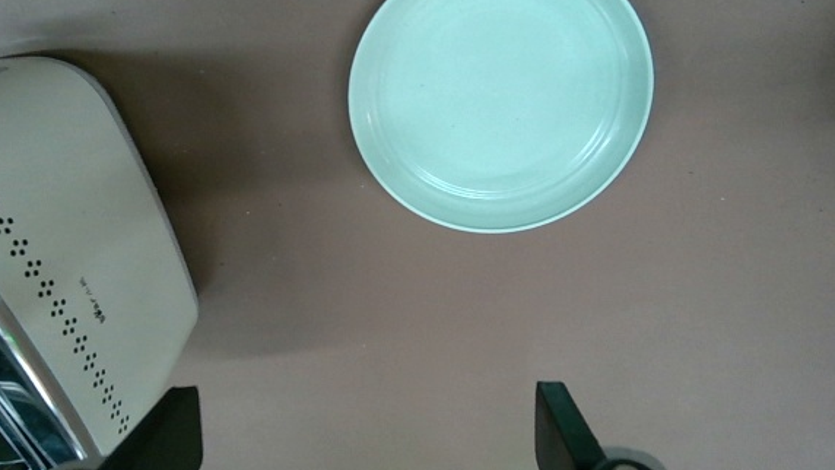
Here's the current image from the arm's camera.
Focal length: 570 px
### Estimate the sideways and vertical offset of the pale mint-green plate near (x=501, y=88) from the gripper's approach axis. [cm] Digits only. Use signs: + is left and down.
(-7.4, -10.7)

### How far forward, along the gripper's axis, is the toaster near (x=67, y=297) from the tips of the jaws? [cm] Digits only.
14.2

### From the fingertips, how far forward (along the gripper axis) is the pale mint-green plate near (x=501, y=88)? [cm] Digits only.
23.2

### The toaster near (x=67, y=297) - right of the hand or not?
No

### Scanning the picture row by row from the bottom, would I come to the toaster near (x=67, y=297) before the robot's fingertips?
No

